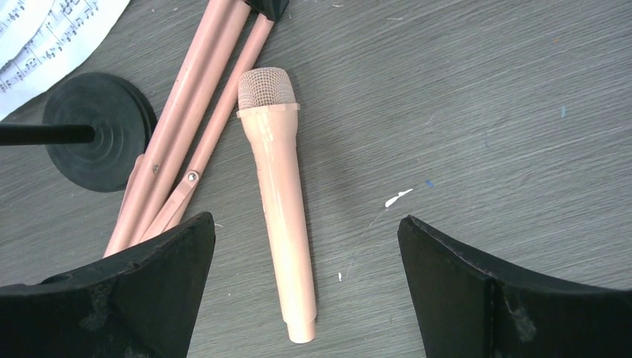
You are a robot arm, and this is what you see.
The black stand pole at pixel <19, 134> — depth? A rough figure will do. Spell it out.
Twenty-two centimetres.
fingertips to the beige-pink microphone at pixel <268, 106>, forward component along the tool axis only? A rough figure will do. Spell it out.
Eleven centimetres.
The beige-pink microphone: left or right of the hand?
Left.
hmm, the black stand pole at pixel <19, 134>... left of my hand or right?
Left.
